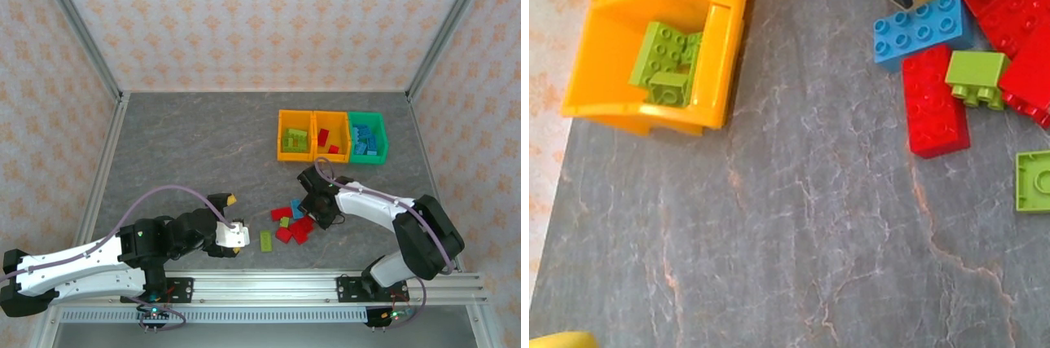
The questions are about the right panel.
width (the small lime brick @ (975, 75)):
3.1 centimeters
